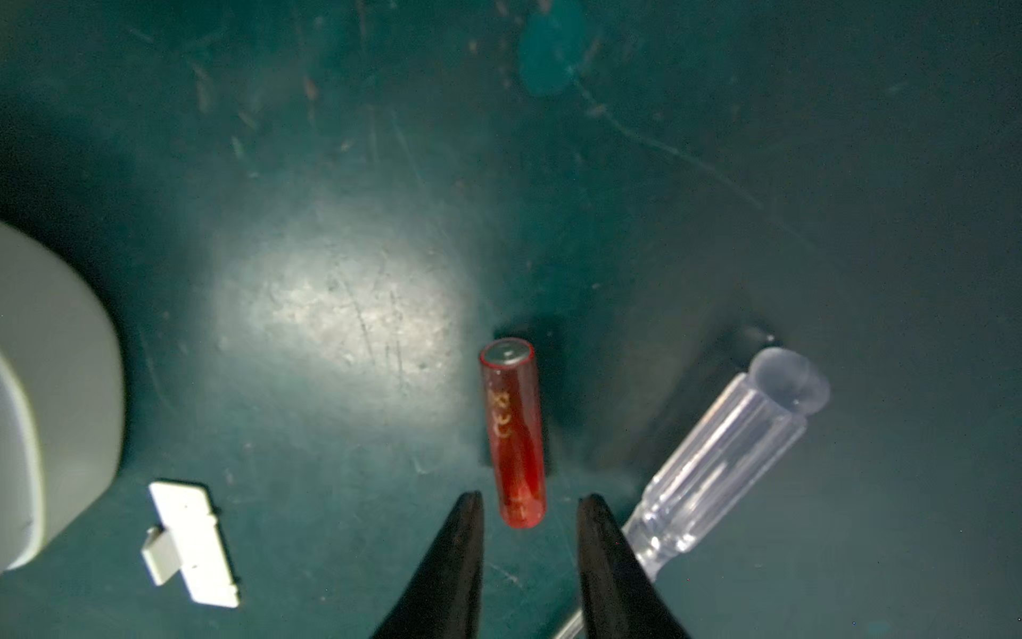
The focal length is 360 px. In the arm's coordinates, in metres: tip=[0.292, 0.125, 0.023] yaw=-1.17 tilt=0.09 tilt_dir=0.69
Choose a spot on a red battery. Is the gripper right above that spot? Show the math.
Red battery: at (512, 431)
Going straight down, the gripper lands at: (521, 507)
Gap right in the image: about -0.003 m
Gap up in the image: about 0.024 m
Image right, in the arm's axes = (cos(yaw), sin(yaw)) = (cos(-1.17), sin(-1.17)) = (0.390, -0.921)
Image up, in the arm's axes = (-sin(yaw), cos(yaw)) = (0.921, 0.390)
Move = gap right * image right + gap up * image up = -0.003 * (0.390, -0.921) + 0.024 * (0.921, 0.390) = (0.021, 0.012) m
Target = tip + move = (0.292, 0.125) + (0.021, 0.012) = (0.313, 0.137) m
Length of the move = sqrt(0.021^2 + 0.012^2) = 0.024 m
Lined up (within 0.02 m)? 0.024 >= 0.02, so no
